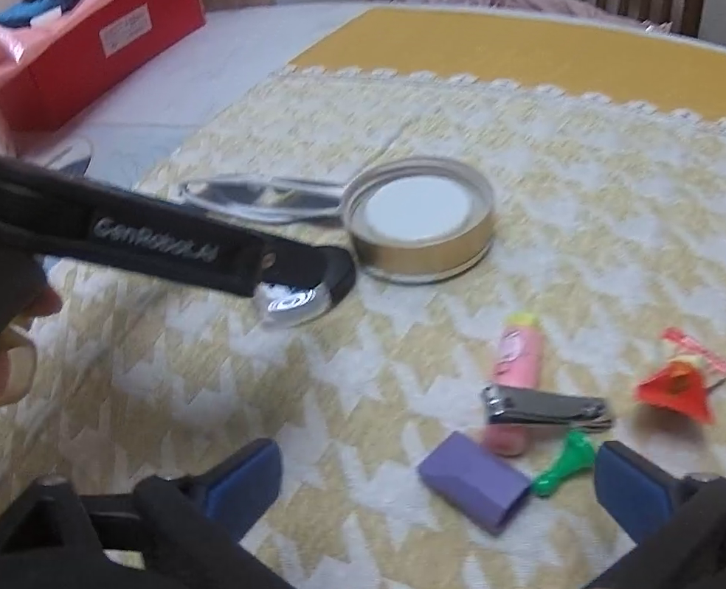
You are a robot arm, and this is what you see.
depth of the point at (645, 546)
Use mm. -> That's 63 millimetres.
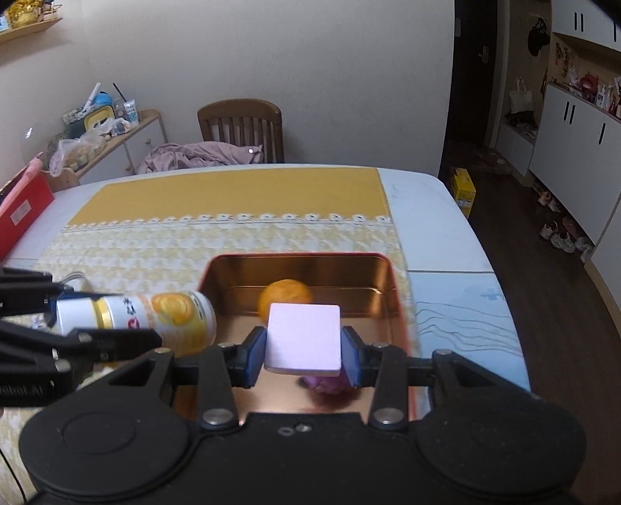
depth of the point at (262, 301)
Use mm. -> That's 263 millimetres.
